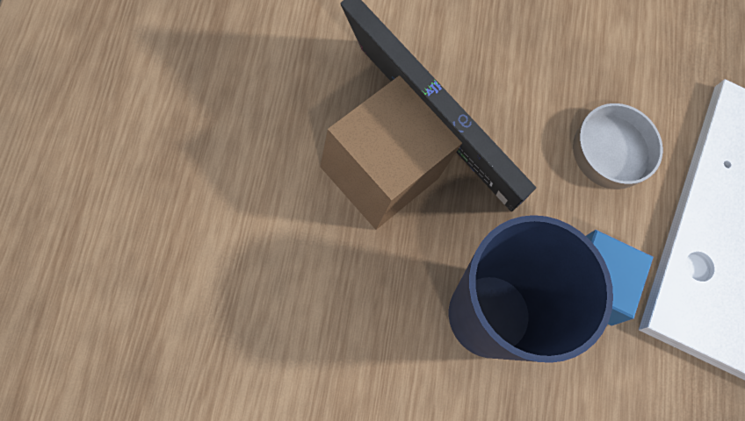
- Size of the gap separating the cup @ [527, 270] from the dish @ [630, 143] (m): 0.08m
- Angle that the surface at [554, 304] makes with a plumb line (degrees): 8°
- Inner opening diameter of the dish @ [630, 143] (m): 0.05m
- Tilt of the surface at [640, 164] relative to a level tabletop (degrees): 0°
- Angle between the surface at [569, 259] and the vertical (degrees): 8°
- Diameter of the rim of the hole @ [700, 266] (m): 0.02m
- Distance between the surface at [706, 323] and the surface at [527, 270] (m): 0.12m
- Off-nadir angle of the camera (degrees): 19°
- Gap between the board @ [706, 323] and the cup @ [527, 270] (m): 0.06m
